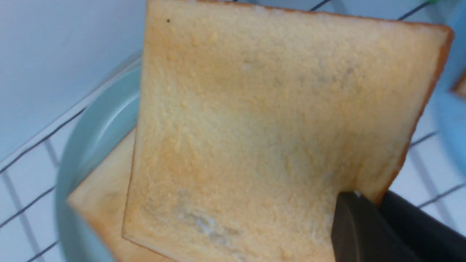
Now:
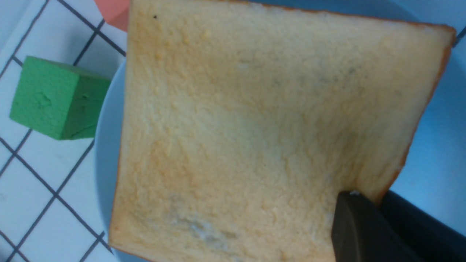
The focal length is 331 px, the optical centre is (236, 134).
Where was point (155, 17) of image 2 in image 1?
moved
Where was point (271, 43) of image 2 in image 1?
moved
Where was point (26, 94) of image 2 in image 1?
out of view
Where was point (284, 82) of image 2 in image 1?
moved
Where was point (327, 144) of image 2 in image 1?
moved
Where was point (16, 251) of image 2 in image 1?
hidden
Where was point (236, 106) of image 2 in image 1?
moved
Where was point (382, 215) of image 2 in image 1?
on the gripper
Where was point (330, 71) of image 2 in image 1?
moved
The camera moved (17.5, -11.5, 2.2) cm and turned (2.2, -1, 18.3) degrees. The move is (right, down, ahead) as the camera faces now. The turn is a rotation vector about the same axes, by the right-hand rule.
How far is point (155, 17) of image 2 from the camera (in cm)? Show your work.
Same point in image 1: it moved, so can't triangulate
Depth ≈ 10.6 cm
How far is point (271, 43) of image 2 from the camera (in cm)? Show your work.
Same point in image 1: it moved, so can't triangulate
Depth ≈ 10.0 cm
